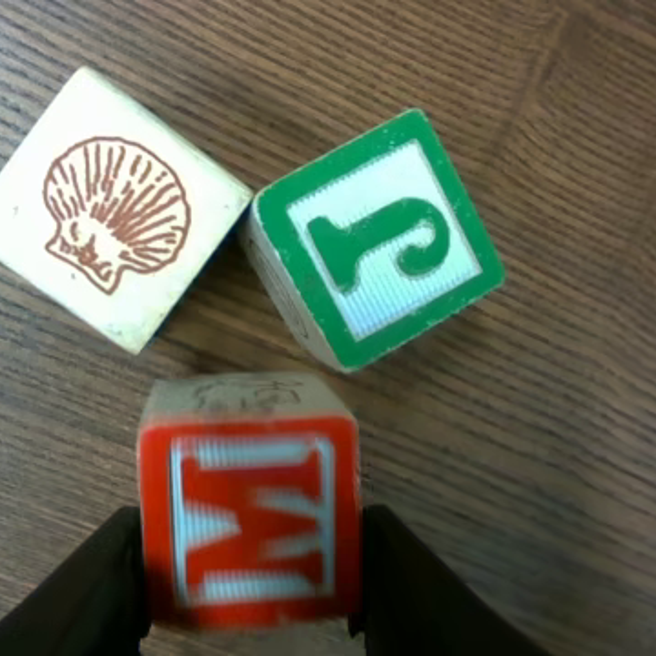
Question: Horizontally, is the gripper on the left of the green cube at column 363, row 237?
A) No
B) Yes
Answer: B)

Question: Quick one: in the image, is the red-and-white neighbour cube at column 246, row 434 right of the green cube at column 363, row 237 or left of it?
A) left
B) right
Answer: A)

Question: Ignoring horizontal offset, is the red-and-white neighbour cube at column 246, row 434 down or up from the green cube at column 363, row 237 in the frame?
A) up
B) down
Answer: B)

